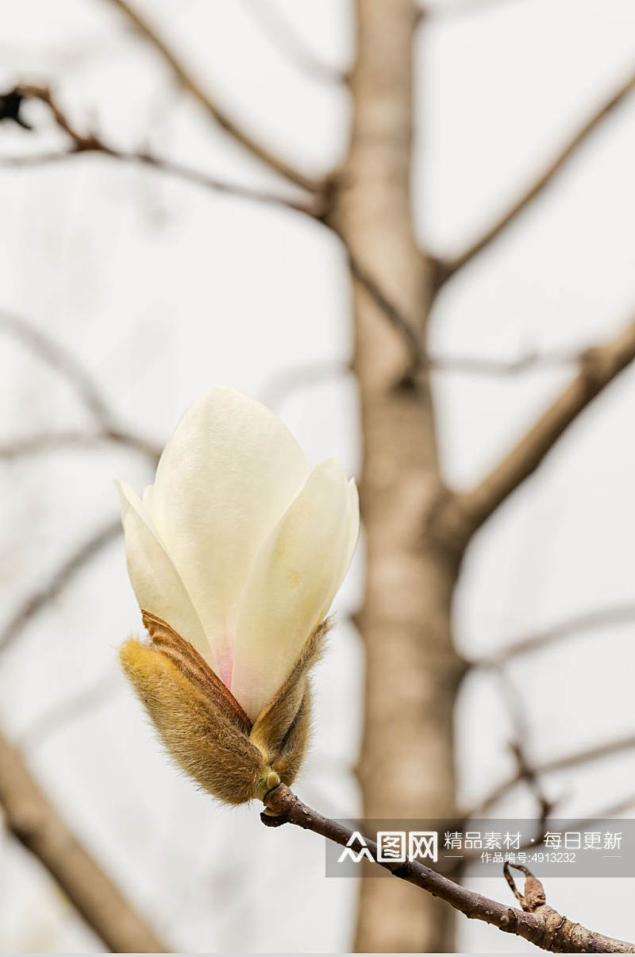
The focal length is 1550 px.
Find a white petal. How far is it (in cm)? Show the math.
Position in the image: (223, 500)
Edges: (223, 678), (237, 391)
Size in pixels = √((237 − 223)² + (678 − 391)²) = 287 px
Physical size ≈ 5.0 cm
Depth = focal length × physical size / size in pixels = 1550 × 5.0 / 287 = 27.0 cm
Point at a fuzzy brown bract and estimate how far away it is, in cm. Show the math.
Position in the image: (219, 715)
Edges: (120, 652), (299, 766)
Size in pixels = √((299 − 120)² + (766 − 652)²) = 212 px
Physical size ≈ 3.7 cm
Depth = focal length × physical size / size in pixels = 1550 × 3.7 / 212 = 27.1 cm
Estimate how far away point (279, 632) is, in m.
0.272
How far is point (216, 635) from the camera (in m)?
0.276
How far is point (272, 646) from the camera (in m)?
0.272
